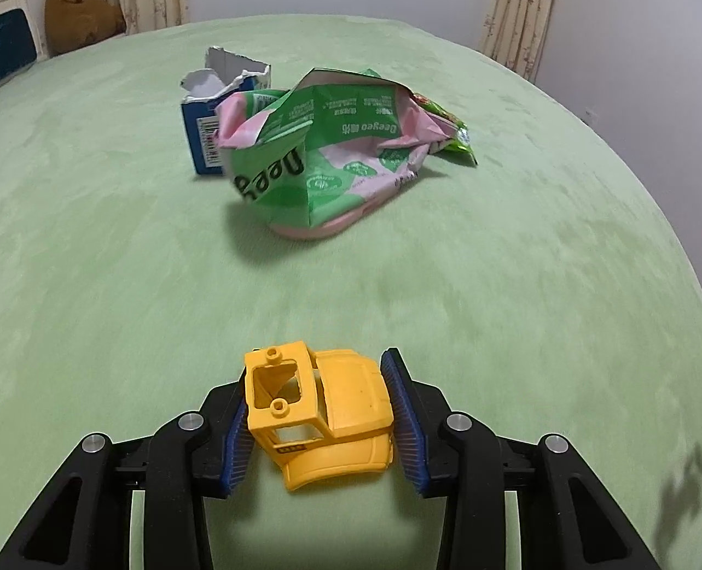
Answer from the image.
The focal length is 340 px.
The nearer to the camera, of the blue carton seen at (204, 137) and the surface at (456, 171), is the blue carton seen at (204, 137).
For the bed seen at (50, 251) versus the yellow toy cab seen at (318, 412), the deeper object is the bed.
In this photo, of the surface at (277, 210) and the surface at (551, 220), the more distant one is the surface at (551, 220).
